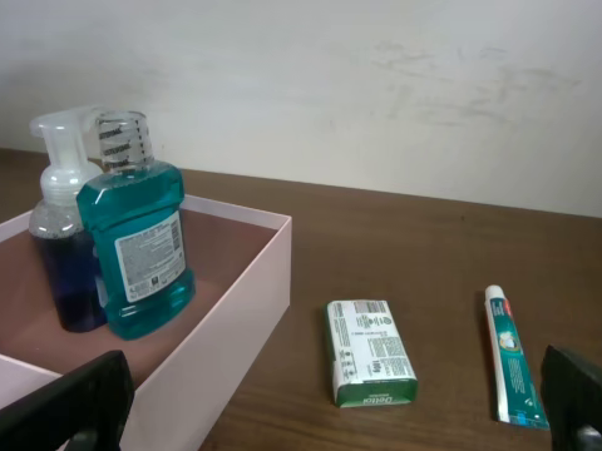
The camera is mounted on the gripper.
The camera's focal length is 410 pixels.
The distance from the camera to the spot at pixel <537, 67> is 50.2 cm.
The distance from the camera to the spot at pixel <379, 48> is 53.2 cm.
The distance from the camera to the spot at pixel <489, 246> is 48.8 cm.
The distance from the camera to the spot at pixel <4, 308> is 32.8 cm.
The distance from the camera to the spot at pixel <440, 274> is 43.3 cm.
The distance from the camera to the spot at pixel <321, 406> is 28.6 cm.
